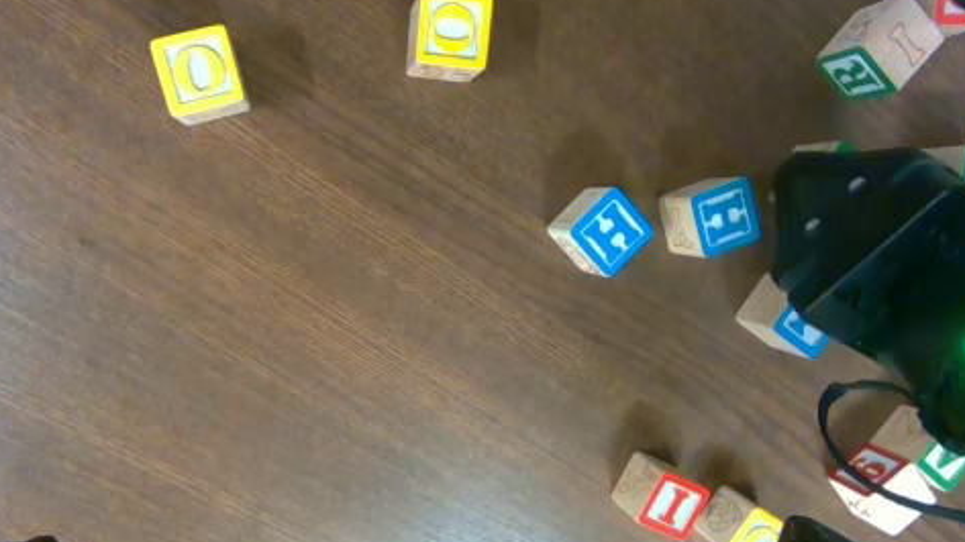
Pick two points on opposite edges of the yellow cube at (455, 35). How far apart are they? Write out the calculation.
Physical size ≈ 3.2 cm
Opposite edges: (411, 30), (488, 39)
Size in the image = √((488 - 411)² + (39 - 30)²) = 78 px
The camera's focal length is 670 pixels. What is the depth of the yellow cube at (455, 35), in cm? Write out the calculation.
Distance from the camera = focal length · physical size / size in the image = 670 · 3.2 / 78 = 27.5 cm
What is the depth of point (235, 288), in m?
0.311
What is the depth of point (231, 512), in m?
0.332
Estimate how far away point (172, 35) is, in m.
0.259
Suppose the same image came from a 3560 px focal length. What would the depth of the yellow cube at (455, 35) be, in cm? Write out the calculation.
Distance from the camera = focal length · physical size / size in the image = 3560 · 3.2 / 78 = 146.1 cm
